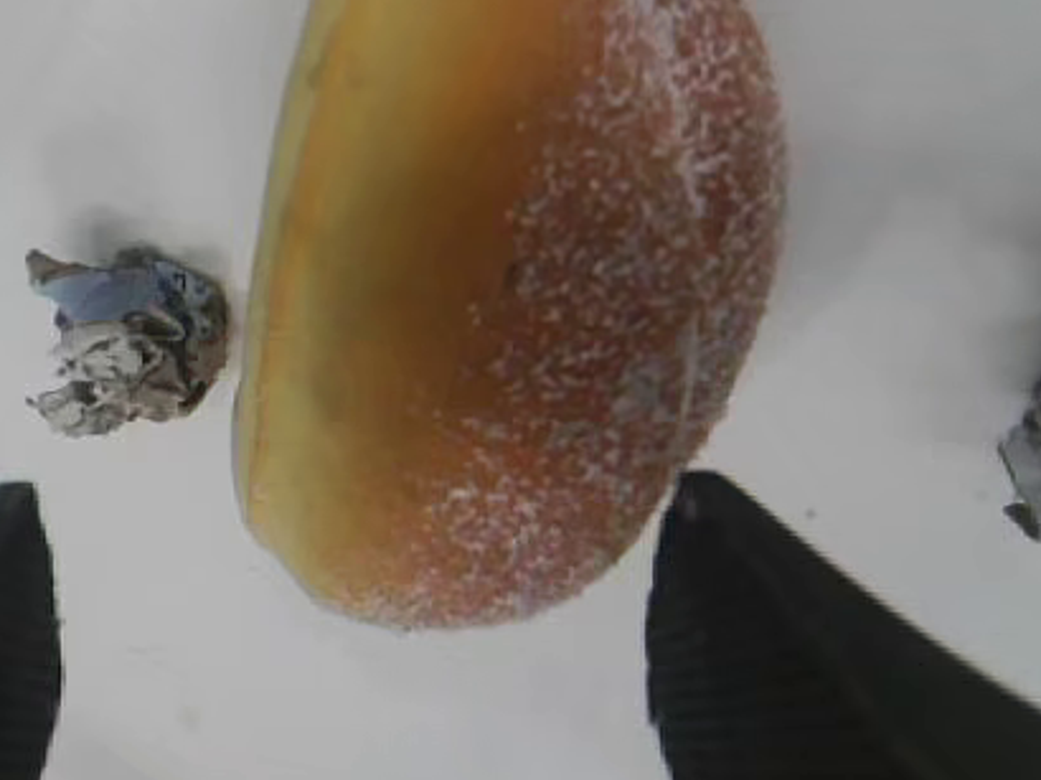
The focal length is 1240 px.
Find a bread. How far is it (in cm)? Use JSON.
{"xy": [516, 255], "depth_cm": 12.9}
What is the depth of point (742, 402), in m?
0.191
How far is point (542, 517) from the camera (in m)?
0.140
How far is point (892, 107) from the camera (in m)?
0.166
